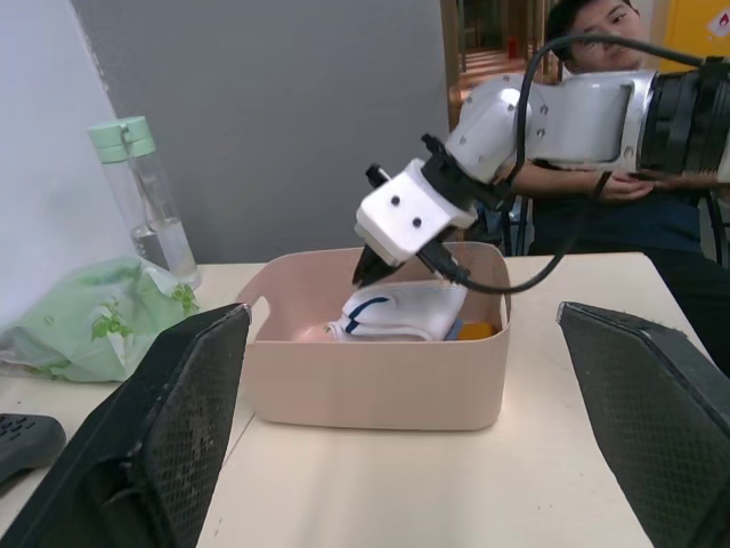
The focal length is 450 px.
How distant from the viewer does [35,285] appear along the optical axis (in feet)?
1.981

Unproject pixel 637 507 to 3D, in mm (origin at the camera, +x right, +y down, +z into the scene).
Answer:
(45, 39, 74)

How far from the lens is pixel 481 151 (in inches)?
11.63

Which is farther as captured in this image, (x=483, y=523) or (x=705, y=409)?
(x=483, y=523)

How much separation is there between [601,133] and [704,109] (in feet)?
0.167

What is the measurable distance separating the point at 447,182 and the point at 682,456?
0.841ft

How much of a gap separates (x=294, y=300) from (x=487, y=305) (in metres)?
0.202

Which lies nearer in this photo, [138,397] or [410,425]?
[138,397]

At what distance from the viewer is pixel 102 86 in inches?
28.15

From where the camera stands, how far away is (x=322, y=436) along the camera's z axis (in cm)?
37.7

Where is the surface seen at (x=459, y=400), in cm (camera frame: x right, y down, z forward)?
(6.8, 9.2, 32.3)

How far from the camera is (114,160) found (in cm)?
55.4

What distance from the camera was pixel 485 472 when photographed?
31.9 cm

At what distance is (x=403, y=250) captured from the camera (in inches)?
11.04

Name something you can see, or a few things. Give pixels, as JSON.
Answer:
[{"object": "person", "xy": [603, 182]}]

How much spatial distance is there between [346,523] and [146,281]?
392mm

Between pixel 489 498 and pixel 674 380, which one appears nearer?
pixel 674 380

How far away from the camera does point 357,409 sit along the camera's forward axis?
34.9 cm
